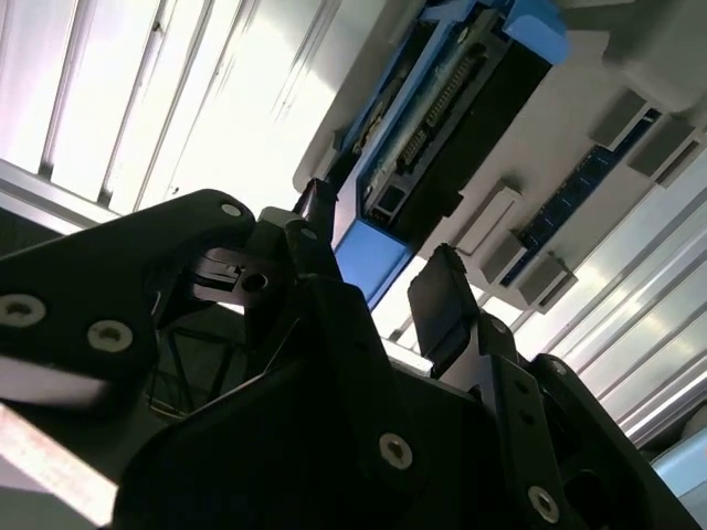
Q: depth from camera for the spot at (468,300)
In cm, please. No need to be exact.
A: ~13 centimeters
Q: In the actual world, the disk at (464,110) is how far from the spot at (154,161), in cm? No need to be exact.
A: ~23 centimeters
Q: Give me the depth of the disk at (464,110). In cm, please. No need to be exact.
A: ~12 centimeters
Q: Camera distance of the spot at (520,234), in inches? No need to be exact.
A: ~12 inches
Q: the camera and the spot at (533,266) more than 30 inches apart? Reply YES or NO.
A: NO
